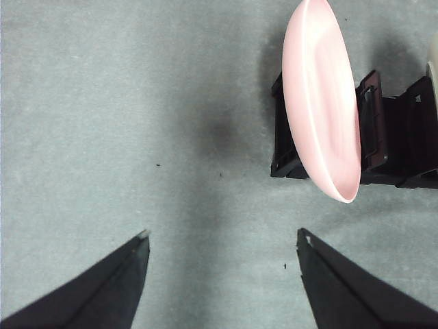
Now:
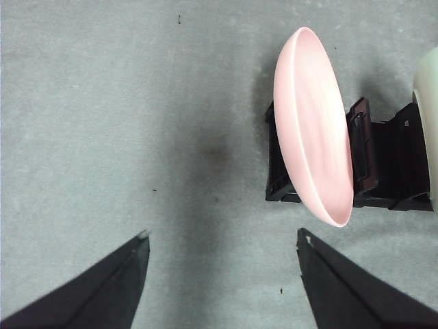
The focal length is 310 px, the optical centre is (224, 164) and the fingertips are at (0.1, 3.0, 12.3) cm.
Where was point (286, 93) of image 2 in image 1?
[296, 66]
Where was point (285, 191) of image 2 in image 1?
[291, 167]
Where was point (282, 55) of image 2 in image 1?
[292, 25]
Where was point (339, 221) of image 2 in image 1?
[345, 197]
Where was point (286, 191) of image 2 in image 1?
[291, 167]
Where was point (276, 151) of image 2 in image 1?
[283, 127]
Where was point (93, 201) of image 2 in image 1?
[96, 175]
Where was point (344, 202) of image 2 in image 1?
[351, 179]
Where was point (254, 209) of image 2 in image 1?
[259, 185]
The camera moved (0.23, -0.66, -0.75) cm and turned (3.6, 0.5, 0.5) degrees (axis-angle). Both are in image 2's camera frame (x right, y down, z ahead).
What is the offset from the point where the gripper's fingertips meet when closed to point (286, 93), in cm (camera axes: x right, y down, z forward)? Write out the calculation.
Same point in image 1: (296, 66)
Lens distortion: small
With the camera's turn undone = (296, 66) rotated by (-3.6, -0.5, -0.5) degrees = (291, 87)
Parallax in y = 87 - 93 = -6 px, too small to triangulate
Depth ≈ 24.9 cm
Right of the camera = (x - centre x) * depth / focal length = (286 - 224) * 24.9 / 310 = 5.0 cm
Down from the camera = (y - centre y) * depth / focal length = (93 - 164) * 24.9 / 310 = -5.7 cm
Offset = (right, down, depth) - fingertips = (5.0, -5.7, 24.9) - (0.1, 3.0, 12.3) = (4.9, -8.7, 12.6) cm
Would closing now pinch that exact spot? no
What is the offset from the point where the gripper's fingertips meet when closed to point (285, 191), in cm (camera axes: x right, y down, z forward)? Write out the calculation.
Same point in image 1: (291, 167)
Lens distortion: small
With the camera's turn undone = (291, 167) rotated by (-3.6, -0.5, -0.5) degrees = (288, 186)
Parallax in y = 186 - 191 = -5 px, too small to triangulate
Depth ≈ 33.5 cm
Right of the camera = (x - centre x) * depth / focal length = (285 - 224) * 33.5 / 310 = 6.6 cm
Down from the camera = (y - centre y) * depth / focal length = (191 - 164) * 33.5 / 310 = 2.9 cm
Offset = (right, down, depth) - fingertips = (6.6, 2.9, 33.5) - (0.1, 3.0, 12.3) = (6.5, -0.1, 21.2) cm
Would closing now pinch that exact spot? no
